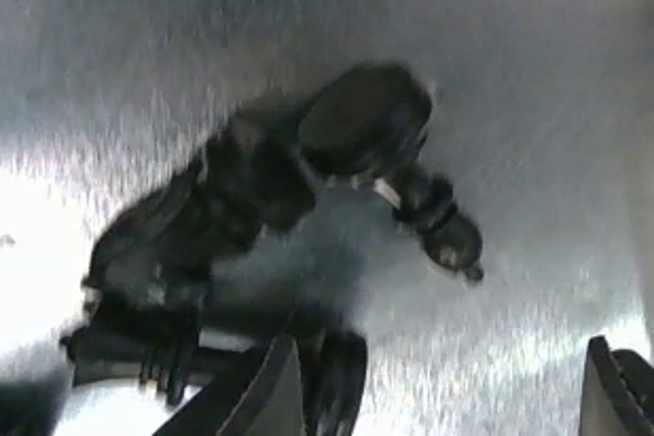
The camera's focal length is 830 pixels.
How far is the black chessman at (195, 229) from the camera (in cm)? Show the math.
Real size ≈ 3.0 cm
Edges: (119, 295), (288, 150)
Size in the image = √((288 − 119)² + (295 − 150)²) = 223 px
Depth = focal length × real size ÷ size in the image = 830 × 3.0 ÷ 223 = 11.2 cm
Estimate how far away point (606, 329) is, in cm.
14.6
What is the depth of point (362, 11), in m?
0.127
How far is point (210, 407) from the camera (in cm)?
7.4
